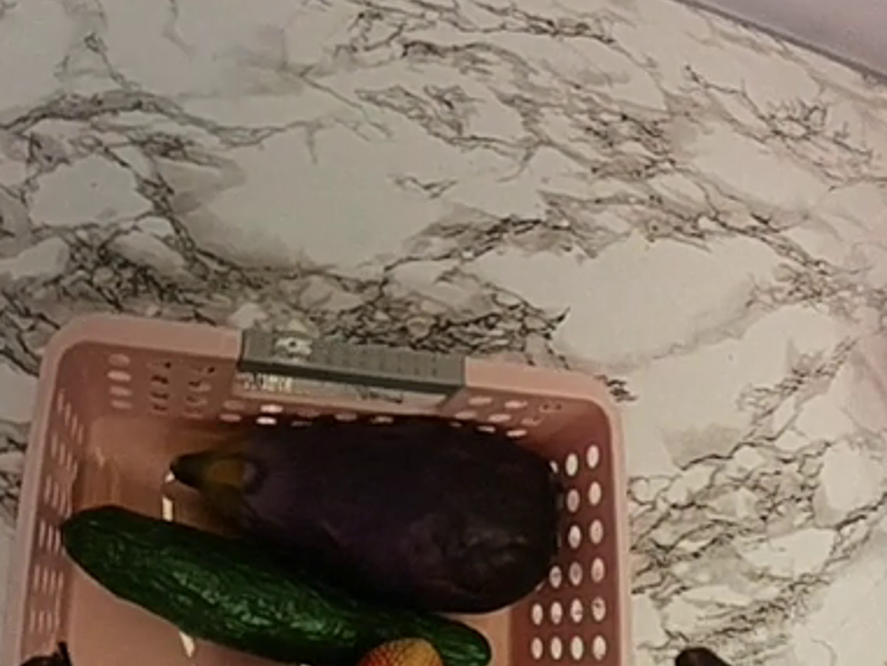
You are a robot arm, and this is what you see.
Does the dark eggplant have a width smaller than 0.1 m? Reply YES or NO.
YES
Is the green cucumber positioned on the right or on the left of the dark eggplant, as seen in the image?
left
